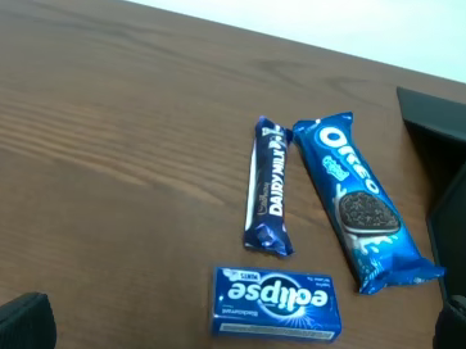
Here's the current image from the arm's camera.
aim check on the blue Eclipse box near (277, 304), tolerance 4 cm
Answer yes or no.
no
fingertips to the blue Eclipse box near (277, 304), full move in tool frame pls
2.2 cm to the right, 10.7 cm down, 11.5 cm forward
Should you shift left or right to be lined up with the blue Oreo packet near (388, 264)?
right
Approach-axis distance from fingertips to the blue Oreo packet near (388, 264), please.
about 14.5 cm
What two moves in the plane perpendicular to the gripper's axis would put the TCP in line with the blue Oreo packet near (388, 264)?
9.6 cm to the right, 10.2 cm down
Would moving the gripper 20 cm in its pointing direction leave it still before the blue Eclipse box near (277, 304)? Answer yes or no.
no
